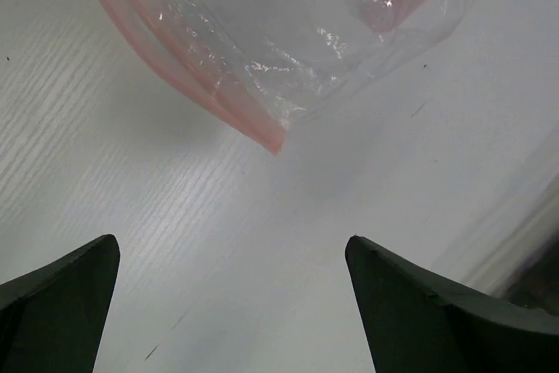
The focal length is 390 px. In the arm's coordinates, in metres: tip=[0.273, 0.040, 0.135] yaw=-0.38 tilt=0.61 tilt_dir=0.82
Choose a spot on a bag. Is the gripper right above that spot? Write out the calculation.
Bag: at (259, 35)
Going straight down, the gripper lands at: (191, 168)
Error right in the picture ≈ 0.045 m
Error up in the picture ≈ 0.087 m
Picture right, in the arm's axes = (cos(yaw), sin(yaw)) = (cos(-0.38), sin(-0.38)) = (0.929, -0.371)
Picture up, in the arm's axes = (-sin(yaw), cos(yaw)) = (0.371, 0.929)
Move = error right · picture right + error up · picture up = 0.045 · (0.929, -0.371) + 0.087 · (0.371, 0.929) = (0.074, 0.064) m
Target = tip + move = (0.273, 0.040) + (0.074, 0.064) = (0.347, 0.104) m
Distance to move = √(0.074² + 0.064²) = 0.098 m
Lined up (within 0.02 m)? 0.098 ≥ 0.02, so no
